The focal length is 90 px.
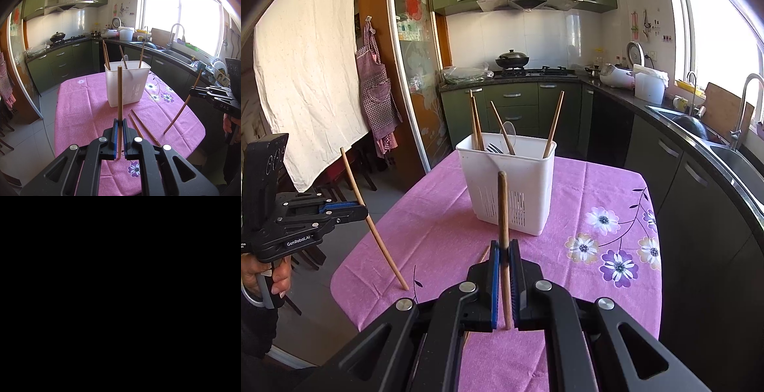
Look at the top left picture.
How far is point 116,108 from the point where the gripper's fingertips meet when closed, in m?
0.227

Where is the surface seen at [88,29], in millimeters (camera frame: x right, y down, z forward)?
(-750, -1667, 1697)

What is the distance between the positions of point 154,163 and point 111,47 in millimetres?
1391

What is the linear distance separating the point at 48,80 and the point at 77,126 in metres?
1.623

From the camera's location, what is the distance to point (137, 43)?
41.95 inches

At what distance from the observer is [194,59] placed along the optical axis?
0.801 meters

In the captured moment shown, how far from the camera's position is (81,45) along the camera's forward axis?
4.654ft

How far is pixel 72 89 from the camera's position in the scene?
423mm

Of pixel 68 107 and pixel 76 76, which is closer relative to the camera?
pixel 68 107

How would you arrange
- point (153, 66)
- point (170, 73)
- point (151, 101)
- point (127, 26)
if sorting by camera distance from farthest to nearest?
point (127, 26), point (153, 66), point (170, 73), point (151, 101)

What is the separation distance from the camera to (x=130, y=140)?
8.1cm

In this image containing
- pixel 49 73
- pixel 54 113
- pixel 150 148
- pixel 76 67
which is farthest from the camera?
pixel 76 67

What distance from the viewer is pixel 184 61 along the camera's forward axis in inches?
34.25

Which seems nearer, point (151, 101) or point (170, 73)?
point (151, 101)

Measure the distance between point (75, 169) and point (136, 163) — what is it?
221 millimetres

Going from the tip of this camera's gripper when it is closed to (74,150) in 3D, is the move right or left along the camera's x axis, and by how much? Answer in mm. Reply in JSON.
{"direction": "left", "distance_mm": 38}

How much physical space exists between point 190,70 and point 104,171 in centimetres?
86.1

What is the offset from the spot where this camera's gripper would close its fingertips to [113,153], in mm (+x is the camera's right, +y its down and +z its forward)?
(-5, 12, -61)

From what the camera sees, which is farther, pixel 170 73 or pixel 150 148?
pixel 170 73

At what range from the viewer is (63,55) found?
50.22 inches

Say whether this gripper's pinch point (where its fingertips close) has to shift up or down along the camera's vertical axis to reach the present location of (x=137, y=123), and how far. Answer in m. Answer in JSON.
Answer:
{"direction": "down", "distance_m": 0.052}

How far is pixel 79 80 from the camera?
0.485m

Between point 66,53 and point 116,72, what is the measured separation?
5.194 ft

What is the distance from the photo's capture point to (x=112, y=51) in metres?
1.219

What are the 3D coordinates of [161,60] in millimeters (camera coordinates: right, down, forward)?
(397, -357, 766)

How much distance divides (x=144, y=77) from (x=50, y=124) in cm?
134.0

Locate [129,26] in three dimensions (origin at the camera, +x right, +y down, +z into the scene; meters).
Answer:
(0.179, -1.359, 1.339)
